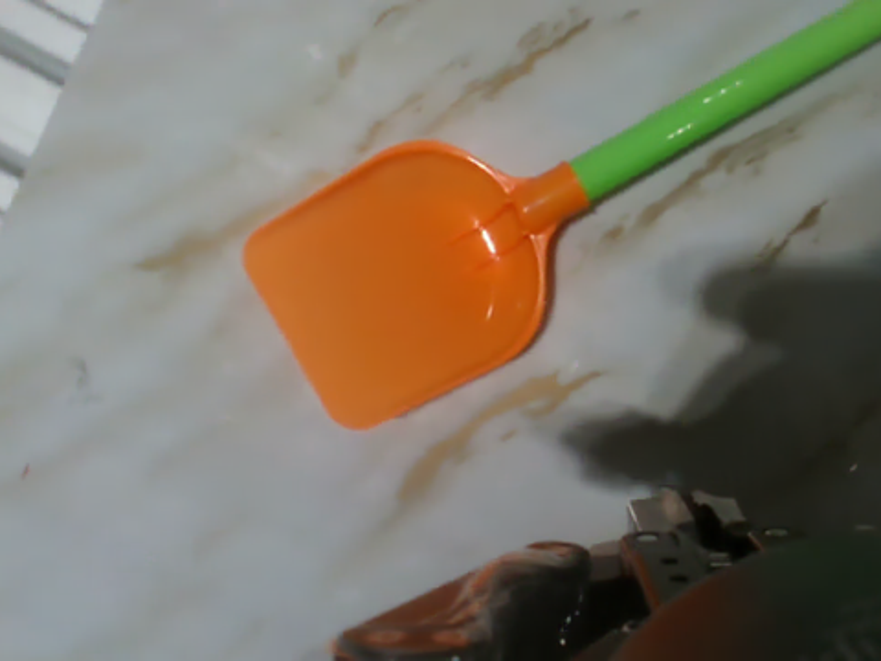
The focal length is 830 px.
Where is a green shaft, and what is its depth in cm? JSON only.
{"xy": [623, 145], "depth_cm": 34.4}
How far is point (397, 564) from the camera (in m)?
0.386
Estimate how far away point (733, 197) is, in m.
0.377
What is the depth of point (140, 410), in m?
0.382
